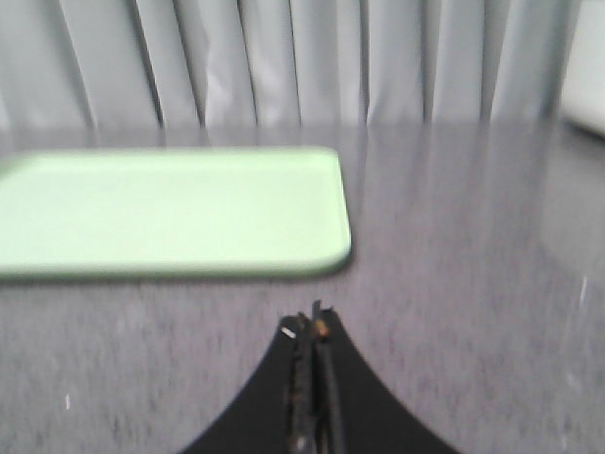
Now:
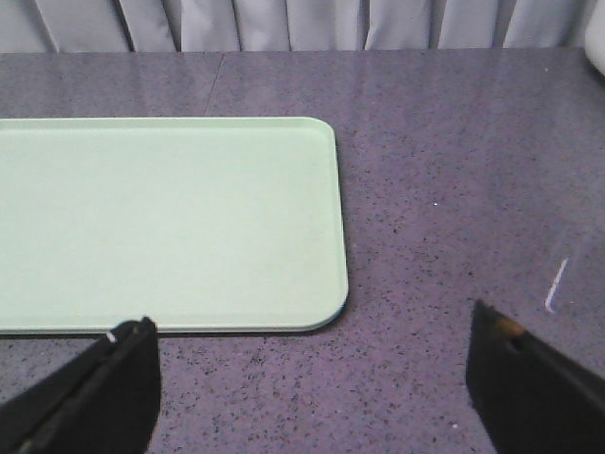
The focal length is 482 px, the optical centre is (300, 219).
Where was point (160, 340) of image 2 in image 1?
[170, 281]
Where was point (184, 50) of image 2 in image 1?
[207, 121]
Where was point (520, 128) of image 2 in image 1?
[510, 160]
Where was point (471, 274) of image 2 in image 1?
[470, 242]
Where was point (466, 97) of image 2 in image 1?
[459, 144]
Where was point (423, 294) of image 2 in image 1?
[424, 254]
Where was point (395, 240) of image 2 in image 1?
[397, 223]
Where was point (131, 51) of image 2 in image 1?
[160, 122]
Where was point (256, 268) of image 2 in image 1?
[264, 237]
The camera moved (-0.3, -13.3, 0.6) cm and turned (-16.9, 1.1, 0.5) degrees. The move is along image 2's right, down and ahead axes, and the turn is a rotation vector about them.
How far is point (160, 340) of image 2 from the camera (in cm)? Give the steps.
In image 1: (170, 281)
Lens distortion: small
Without the rotation = (170, 281) rotated by (16.9, -1.1, -0.5) degrees = (159, 139)
Parallax in y = 139 - 340 = -201 px
Pixels from centre = 139 - 219 = -80 px
Depth = (focal length * move down - pixels from centre * move ahead) / parallax = (482 * (-13.3) - (-80) * 0.6) / (-201) = (-6410.6 - (-48)) / (-201) = -6362.6 / (-201) = 31.7 cm
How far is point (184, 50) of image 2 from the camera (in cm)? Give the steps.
In image 1: (207, 121)
Lens distortion: small
Without the rotation = (207, 121) rotated by (16.9, -1.1, -0.5) degrees = (184, -41)
Parallax in y = -41 - 50 = -91 px
Pixels from centre = -41 - 219 = -260 px
Depth = (focal length * move down - pixels from centre * move ahead) / parallax = (482 * (-13.3) - (-260) * 0.6) / (-91) = (-6410.6 - (-156)) / (-91) = -6254.6 / (-91) = 68.7 cm
